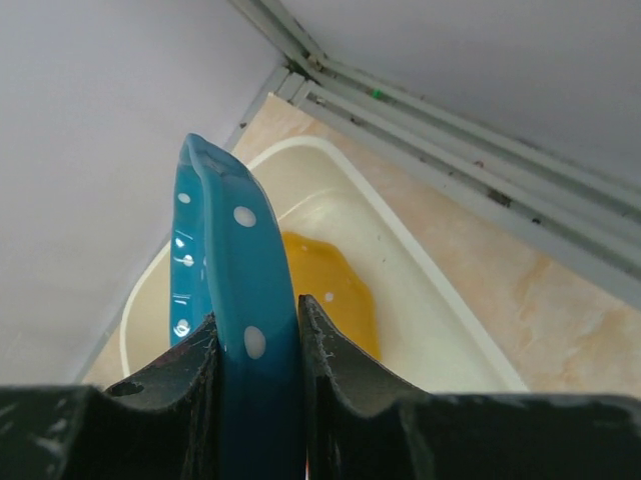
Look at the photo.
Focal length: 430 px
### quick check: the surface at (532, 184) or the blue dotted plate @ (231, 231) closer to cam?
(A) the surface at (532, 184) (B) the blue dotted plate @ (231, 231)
B

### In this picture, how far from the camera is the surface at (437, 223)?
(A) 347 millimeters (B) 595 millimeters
A

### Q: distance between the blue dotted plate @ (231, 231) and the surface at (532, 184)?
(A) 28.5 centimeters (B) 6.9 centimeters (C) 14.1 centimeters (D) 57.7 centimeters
A

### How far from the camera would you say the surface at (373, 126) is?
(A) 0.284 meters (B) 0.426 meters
B

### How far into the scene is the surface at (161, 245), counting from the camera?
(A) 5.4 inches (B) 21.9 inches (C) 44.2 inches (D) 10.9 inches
B

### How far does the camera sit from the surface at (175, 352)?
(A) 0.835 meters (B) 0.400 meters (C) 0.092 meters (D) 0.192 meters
C

